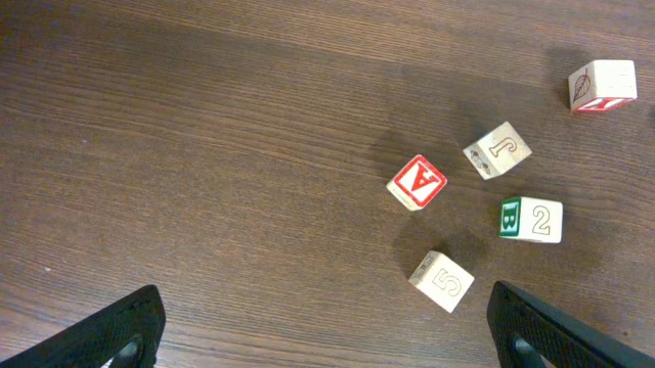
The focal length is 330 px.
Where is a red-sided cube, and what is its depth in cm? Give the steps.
Pixel: (603, 84)
Edge pixels: (602, 59), (602, 111)
Size in the image = 111 - 59 = 52 px
Actual size: about 4.2 cm
Distance from the camera = focal length * actual size / size in the image = 330 * 4.2 / 52 = 26.7 cm
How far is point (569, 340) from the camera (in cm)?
6.6
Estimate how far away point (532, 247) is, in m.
0.266
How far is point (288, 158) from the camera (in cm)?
27.8
